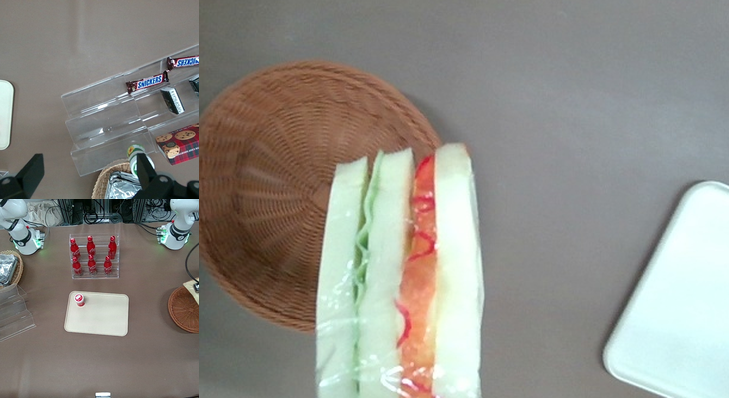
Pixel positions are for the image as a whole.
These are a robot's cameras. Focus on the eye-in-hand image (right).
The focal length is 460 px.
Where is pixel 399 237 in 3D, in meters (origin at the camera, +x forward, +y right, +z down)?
(0.143, -0.020, 0.012)

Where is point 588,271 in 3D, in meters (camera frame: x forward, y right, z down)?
(0.549, 0.149, 0.087)

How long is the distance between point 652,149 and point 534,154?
5.29 inches

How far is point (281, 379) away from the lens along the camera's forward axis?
0.580 m

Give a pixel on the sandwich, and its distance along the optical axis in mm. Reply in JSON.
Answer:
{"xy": [401, 310], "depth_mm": 130}

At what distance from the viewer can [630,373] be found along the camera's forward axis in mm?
562

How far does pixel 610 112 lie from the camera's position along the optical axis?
52.0 centimetres

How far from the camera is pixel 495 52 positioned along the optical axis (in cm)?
51.4

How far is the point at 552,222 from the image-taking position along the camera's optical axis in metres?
0.541

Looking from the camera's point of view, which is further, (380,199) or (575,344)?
(575,344)

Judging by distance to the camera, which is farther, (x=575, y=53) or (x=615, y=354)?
(x=615, y=354)

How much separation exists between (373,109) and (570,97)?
21.7cm

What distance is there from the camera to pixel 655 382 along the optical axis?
563 mm

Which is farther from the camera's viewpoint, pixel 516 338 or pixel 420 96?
pixel 516 338

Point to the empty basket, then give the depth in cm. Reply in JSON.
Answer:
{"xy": [265, 189], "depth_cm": 53.0}

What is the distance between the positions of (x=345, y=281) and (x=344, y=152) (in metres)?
0.397

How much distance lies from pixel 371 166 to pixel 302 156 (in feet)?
0.272

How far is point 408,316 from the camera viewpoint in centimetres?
12.9

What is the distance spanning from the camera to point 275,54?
0.519 m
